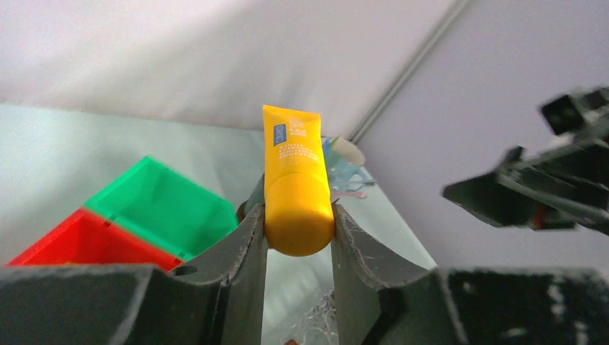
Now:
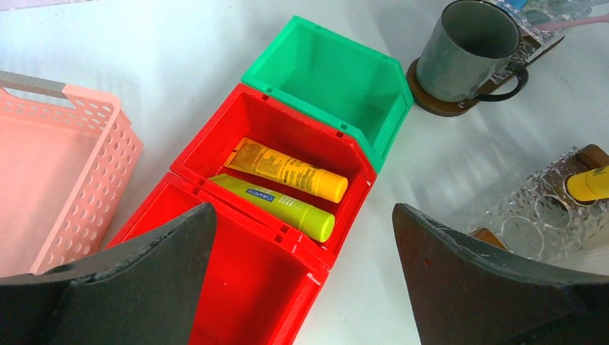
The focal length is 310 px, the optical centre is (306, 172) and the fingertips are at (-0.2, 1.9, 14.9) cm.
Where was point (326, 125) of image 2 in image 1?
[166, 253]
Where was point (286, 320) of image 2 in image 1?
out of view
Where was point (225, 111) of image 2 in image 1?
[58, 234]
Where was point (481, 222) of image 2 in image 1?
[289, 335]
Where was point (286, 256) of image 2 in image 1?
out of view
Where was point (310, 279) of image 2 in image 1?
out of view
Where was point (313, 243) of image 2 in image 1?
out of view
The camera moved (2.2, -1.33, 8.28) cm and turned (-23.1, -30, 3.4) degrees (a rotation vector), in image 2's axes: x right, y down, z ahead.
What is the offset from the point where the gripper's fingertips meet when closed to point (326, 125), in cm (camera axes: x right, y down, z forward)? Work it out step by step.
Match in image 1: (166, 253)
Lens distortion: small, but the shift is too small to rely on once the turn is undone
Depth by eye: about 32.2 cm
Right of the camera = (x - centre x) * depth / focal length = (326 - 306) * 32.2 / 310 = 2.1 cm
Down from the camera = (y - centre y) * depth / focal length = (125 - 172) * 32.2 / 310 = -4.9 cm
Offset = (right, down, depth) - fingertips = (2.1, -4.9, 32.2) - (-0.2, 1.9, 14.9) = (2.3, -6.8, 17.3) cm
Would the fingertips close on that exact spot? no
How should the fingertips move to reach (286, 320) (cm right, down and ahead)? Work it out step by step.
Match in image 1: out of view, so can't triangulate
Depth by eye: about 27.7 cm
Right of the camera = (x - centre x) * depth / focal length = (286 - 306) * 27.7 / 310 = -1.8 cm
Down from the camera = (y - centre y) * depth / focal length = (320 - 172) * 27.7 / 310 = 13.2 cm
Offset = (right, down, depth) - fingertips = (-1.8, 13.2, 27.7) - (-0.2, 1.9, 14.9) = (-1.6, 11.3, 12.8) cm
Would the fingertips close on that exact spot? no
